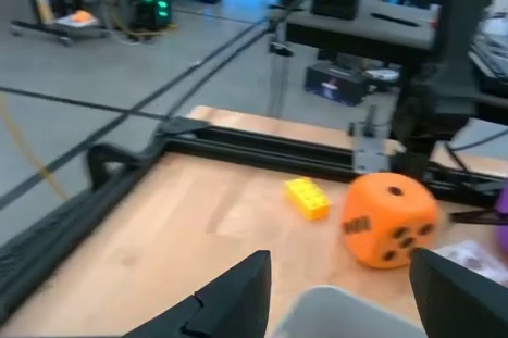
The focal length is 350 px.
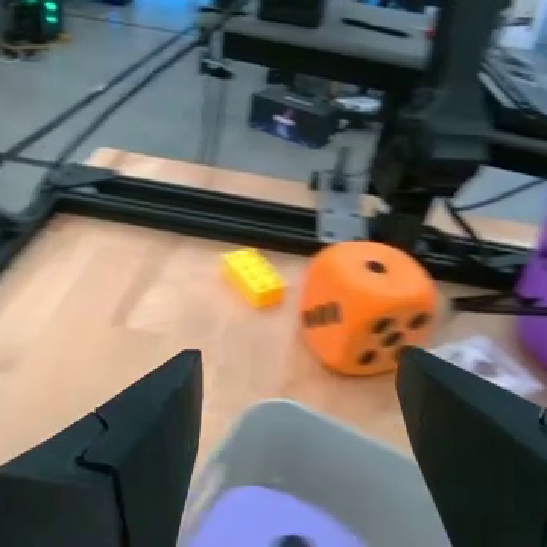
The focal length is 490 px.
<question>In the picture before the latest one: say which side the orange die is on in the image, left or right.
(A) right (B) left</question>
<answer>(A)</answer>
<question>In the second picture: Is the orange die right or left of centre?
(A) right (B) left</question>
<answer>(A)</answer>
